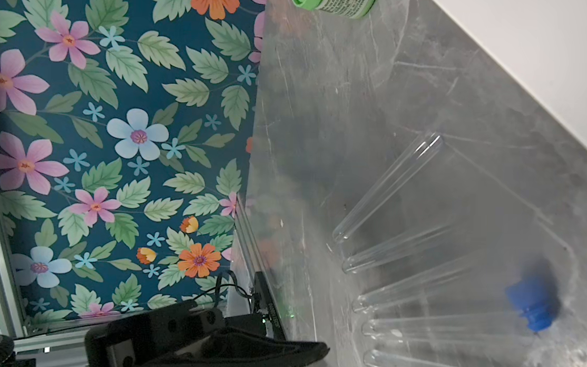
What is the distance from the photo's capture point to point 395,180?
0.248 m

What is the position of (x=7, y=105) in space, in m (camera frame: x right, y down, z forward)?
(-0.419, -0.103, 0.625)

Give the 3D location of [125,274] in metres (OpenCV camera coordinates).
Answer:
(-0.346, 0.185, 0.806)

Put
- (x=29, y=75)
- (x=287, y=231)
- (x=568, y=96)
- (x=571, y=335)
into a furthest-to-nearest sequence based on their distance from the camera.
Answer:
(x=29, y=75) > (x=287, y=231) > (x=571, y=335) > (x=568, y=96)

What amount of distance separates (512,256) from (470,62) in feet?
0.330

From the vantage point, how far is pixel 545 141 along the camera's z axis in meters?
0.145

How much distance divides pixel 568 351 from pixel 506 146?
0.091 m

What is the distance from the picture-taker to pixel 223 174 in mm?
750

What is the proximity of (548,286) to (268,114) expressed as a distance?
1.501ft

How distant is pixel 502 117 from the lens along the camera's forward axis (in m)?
0.166

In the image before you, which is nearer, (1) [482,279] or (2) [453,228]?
(1) [482,279]

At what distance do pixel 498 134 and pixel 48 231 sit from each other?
784 mm

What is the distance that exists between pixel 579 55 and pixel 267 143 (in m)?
0.477

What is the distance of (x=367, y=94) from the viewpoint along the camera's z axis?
290 mm

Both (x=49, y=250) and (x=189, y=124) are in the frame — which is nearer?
(x=189, y=124)

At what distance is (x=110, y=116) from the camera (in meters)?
0.662

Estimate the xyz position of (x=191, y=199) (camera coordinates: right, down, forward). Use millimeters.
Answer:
(-196, 33, 760)

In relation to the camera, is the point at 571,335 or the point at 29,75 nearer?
the point at 571,335

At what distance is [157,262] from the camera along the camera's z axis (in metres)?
0.811

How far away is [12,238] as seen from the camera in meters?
0.717

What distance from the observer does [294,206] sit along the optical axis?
17.28 inches

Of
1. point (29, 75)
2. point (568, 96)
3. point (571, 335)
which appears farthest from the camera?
point (29, 75)

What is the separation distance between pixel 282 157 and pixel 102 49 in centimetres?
33.7
